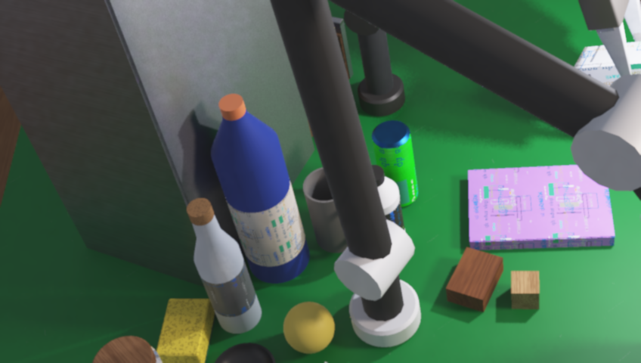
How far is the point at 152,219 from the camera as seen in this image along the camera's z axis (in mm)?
1372

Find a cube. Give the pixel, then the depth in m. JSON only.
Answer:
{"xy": [524, 290], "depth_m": 1.320}

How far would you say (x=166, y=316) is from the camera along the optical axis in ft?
4.525

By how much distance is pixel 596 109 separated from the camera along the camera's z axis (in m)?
0.871

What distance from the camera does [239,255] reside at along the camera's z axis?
130.2 cm

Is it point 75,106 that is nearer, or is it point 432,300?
point 75,106

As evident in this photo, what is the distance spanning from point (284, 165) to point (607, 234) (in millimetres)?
445

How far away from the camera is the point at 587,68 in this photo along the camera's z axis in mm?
1440

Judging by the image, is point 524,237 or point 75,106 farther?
point 524,237

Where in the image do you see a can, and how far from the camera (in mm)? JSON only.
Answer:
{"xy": [396, 157], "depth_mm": 1409}

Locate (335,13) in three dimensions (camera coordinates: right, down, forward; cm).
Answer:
(2.7, -29.6, 181.1)

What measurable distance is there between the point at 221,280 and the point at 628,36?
800 millimetres

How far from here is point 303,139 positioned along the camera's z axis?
1.552 meters

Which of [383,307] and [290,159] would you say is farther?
[290,159]

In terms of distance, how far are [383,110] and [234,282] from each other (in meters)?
0.434

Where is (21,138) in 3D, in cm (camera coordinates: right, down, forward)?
(-50.3, -7.3, 172.6)

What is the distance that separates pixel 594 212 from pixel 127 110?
2.127ft

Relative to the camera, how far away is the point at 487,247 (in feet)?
4.634

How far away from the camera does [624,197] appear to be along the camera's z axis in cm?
143.9
